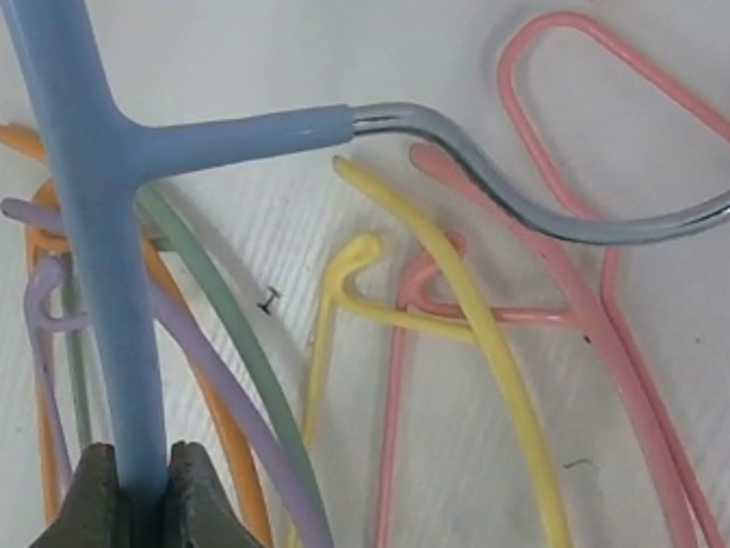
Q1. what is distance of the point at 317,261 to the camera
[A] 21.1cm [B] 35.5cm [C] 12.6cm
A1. B

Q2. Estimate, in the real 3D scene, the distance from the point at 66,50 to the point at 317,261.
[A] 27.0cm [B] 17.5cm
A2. A

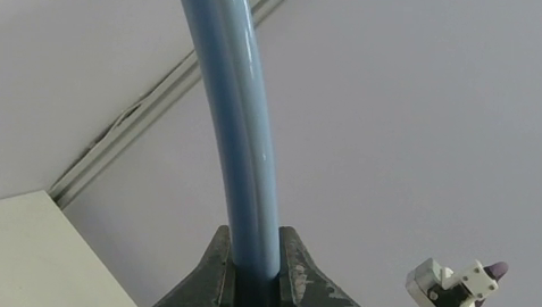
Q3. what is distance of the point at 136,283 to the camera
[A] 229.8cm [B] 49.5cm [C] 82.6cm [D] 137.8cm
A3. C

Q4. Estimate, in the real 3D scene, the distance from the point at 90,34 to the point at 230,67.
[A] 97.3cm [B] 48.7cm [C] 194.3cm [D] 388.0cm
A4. B

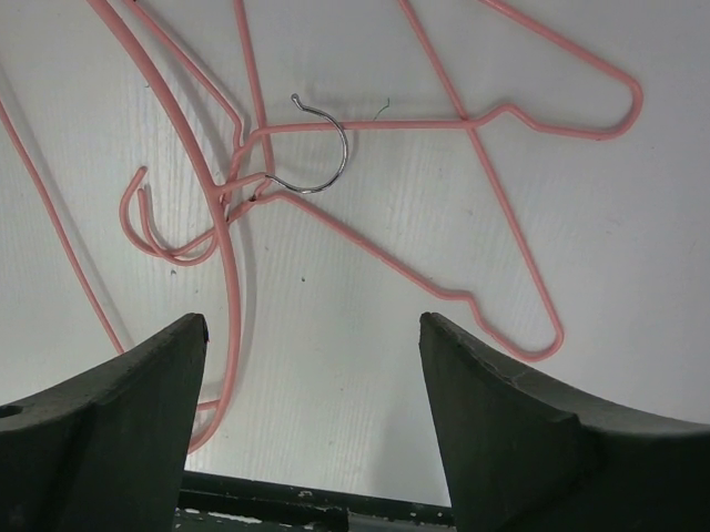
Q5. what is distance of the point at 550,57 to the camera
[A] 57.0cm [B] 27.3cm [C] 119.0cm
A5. B

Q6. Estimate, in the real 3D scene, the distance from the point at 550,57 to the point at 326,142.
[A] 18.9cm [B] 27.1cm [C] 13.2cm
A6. C

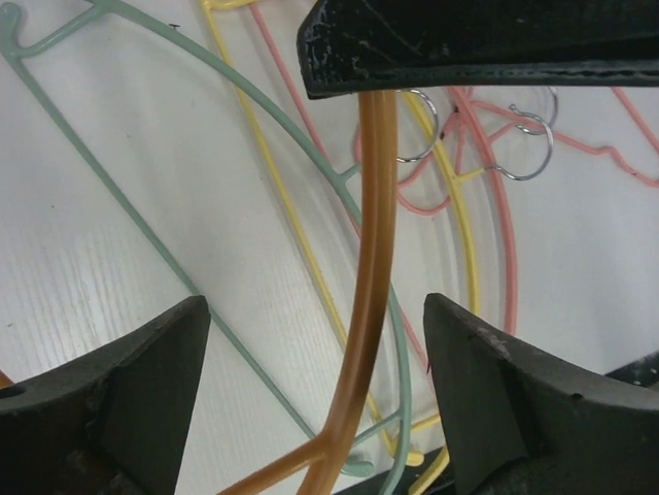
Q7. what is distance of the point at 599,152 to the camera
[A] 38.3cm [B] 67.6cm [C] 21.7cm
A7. A

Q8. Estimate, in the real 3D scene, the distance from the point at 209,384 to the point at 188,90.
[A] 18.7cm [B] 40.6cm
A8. A

